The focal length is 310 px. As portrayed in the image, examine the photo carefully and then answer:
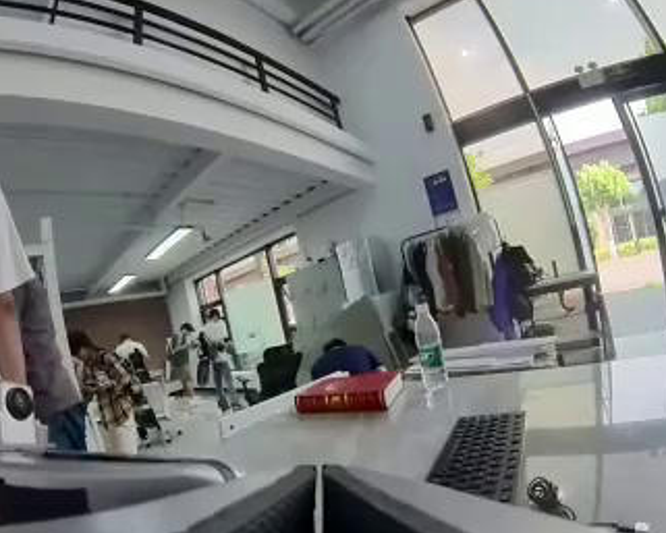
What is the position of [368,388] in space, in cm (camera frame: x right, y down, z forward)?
(9.3, 31.2, 75.9)

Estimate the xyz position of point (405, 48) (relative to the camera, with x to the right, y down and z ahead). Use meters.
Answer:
(0.922, -2.769, 3.611)

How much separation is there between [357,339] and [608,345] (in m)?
2.524

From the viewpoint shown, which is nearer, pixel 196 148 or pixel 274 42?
pixel 196 148

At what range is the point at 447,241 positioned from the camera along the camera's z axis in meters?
3.054

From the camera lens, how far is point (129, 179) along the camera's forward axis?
2758 mm

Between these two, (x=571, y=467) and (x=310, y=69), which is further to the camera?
(x=310, y=69)

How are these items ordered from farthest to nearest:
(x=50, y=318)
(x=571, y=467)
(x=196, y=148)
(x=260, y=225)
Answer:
(x=260, y=225)
(x=196, y=148)
(x=50, y=318)
(x=571, y=467)

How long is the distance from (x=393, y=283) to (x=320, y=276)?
2.925ft

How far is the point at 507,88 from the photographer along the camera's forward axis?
3.158 meters

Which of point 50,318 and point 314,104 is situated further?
point 314,104

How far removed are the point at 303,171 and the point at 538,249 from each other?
2.592 meters

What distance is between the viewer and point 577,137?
2.801 metres

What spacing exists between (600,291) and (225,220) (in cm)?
474.2

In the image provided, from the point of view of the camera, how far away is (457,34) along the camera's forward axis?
3438mm

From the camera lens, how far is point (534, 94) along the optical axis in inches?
117.67

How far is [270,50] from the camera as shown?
3.424 metres

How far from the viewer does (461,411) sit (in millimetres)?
593

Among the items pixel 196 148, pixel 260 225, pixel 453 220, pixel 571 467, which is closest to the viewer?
pixel 571 467

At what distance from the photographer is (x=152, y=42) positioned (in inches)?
85.12

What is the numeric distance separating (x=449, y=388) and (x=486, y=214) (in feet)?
8.535

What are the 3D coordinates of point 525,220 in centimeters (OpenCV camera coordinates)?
(209.2, -53.9, 315.8)

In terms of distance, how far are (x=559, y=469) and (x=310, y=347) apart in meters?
3.656
